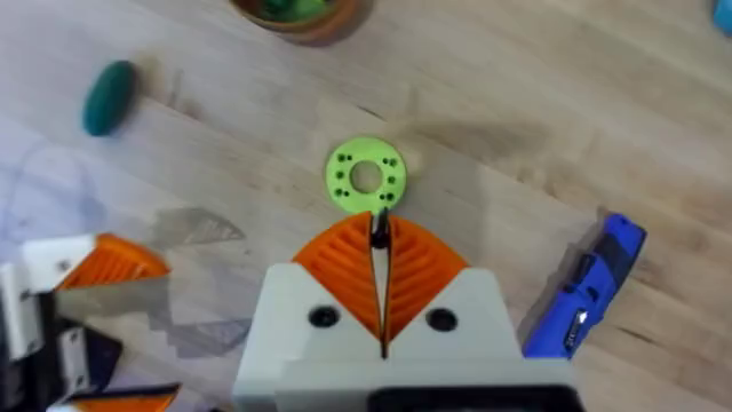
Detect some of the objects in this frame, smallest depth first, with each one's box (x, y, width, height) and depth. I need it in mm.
1. brown wooden bowl: [230, 0, 133, 43], 399 mm
2. green object: [82, 61, 55, 75], 445 mm
3. blue plastic object: [524, 214, 122, 144], 461 mm
4. green object: [325, 135, 82, 79], 463 mm

